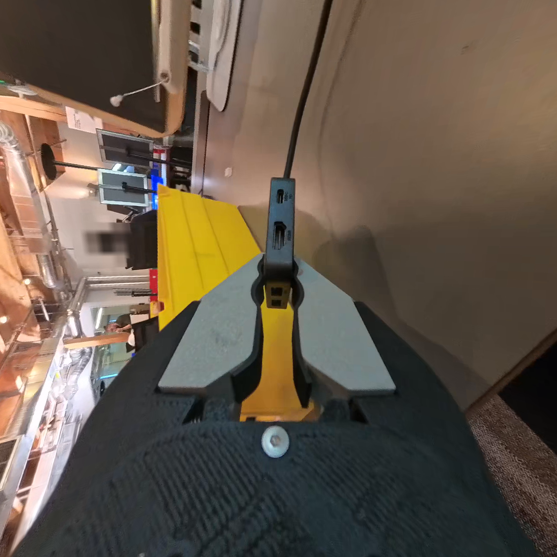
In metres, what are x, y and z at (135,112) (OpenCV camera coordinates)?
(-0.196, -0.229, 0.322)

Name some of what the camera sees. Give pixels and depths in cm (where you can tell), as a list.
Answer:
- grey table (422, 150): 11.2 cm
- thin black cord (304, 90)
- yellow plastic bin (205, 241): 24.0 cm
- slim black switch box (280, 229): 11.1 cm

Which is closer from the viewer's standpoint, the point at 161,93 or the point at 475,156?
the point at 475,156

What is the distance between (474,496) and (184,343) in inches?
3.09

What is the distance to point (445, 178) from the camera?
0.338 ft

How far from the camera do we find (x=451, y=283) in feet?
0.335

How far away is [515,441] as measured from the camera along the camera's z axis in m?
0.641

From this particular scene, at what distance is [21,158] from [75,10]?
5603 millimetres

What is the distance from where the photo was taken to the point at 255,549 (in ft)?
0.122

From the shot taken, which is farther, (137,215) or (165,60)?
(137,215)

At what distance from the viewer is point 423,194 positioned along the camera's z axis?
112 mm

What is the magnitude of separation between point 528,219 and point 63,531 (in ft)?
0.471

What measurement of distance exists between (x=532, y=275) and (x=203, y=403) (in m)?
0.114

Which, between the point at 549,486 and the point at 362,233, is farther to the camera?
the point at 549,486

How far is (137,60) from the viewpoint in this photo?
0.289 meters

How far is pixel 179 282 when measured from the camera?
0.181 m

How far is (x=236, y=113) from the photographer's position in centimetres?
33.7

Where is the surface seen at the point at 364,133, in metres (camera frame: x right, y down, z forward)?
(0.052, -0.088, 0.141)
